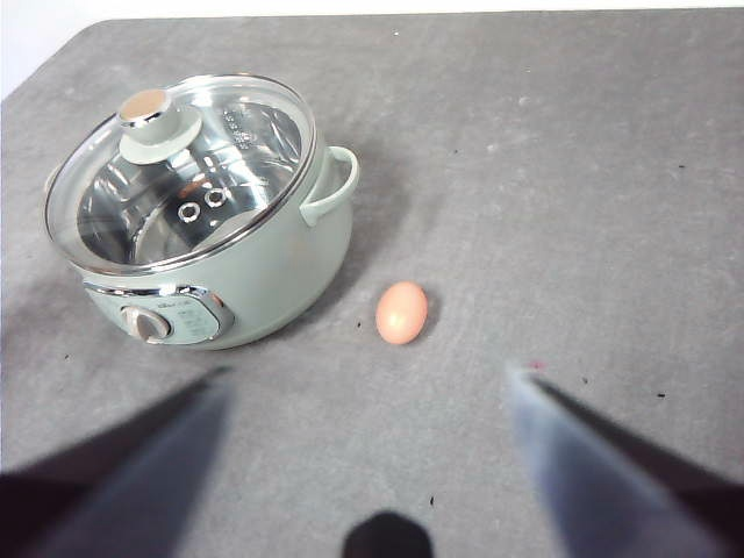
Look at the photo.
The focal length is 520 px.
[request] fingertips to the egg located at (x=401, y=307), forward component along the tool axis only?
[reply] roughly 0.291 metres
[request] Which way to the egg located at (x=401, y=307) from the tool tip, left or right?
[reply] right
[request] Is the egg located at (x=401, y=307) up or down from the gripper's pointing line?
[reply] down
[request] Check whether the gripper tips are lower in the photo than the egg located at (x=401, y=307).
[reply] yes
